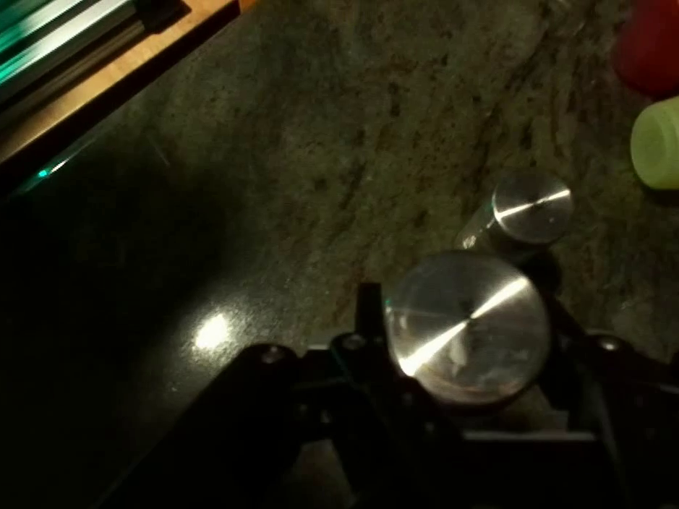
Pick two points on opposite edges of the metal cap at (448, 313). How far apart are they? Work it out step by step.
True size ≈ 4.3 cm
Endpoints: (402, 279), (536, 377)
Size in pixels = √((536 - 402)² + (377 - 279)²) = 166 px
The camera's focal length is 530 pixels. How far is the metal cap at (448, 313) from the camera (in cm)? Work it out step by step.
Distance = focal length × true size / size in pixels = 530 × 4.3 / 166 = 13.7 cm
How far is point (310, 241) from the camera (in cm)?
35.8
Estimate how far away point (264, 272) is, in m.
0.350
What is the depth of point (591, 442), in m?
0.096
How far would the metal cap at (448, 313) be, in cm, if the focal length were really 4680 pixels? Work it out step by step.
Distance = focal length × true size / size in pixels = 4680 × 4.3 / 166 = 121.2 cm
